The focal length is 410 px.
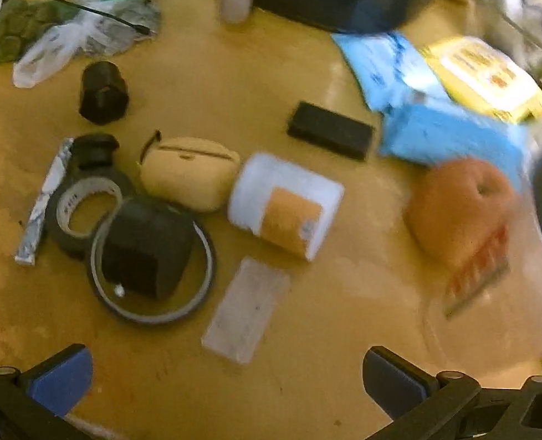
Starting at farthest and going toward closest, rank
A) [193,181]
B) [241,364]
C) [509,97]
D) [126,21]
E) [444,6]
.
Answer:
1. [444,6]
2. [126,21]
3. [509,97]
4. [193,181]
5. [241,364]

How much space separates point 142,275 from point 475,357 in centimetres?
20.5

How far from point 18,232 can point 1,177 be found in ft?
0.220

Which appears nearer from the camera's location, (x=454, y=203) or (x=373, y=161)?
(x=454, y=203)

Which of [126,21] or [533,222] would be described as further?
[126,21]

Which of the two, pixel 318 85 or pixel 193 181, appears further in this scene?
pixel 318 85

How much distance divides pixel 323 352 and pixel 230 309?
6.7 cm

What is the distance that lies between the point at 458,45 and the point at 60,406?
0.448 meters

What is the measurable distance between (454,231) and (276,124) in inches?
6.91

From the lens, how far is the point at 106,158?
30.2 centimetres

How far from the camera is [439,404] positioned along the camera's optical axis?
75 mm

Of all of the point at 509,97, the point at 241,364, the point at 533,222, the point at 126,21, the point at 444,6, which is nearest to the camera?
the point at 533,222

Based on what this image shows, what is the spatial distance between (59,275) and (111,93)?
0.159m

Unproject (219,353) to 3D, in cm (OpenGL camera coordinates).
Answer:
(-3.2, -8.5, -25.3)

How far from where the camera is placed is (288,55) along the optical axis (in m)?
0.402

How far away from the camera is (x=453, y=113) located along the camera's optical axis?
0.318 m

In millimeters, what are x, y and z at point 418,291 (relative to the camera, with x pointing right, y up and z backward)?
(106, -50, -281)

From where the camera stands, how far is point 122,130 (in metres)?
0.345

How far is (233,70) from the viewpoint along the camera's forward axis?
1.270 ft

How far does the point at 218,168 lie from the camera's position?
0.277 m

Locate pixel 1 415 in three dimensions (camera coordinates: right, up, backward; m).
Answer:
(-0.050, -0.037, -0.060)

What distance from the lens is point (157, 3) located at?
0.452m

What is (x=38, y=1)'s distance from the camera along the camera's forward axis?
396 millimetres
